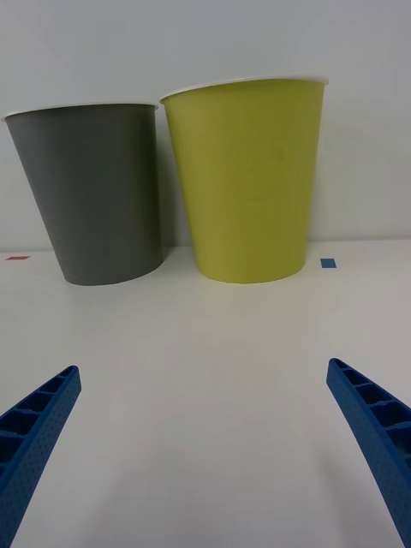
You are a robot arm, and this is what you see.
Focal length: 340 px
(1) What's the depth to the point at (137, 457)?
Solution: 20.6 cm
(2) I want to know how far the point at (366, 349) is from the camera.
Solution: 28.5 cm
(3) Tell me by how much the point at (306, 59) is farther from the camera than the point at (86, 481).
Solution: 27.1 cm
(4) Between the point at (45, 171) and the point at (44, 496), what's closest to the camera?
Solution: the point at (44, 496)
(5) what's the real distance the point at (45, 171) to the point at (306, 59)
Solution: 38.5 cm
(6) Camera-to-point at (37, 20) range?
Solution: 49.9 cm
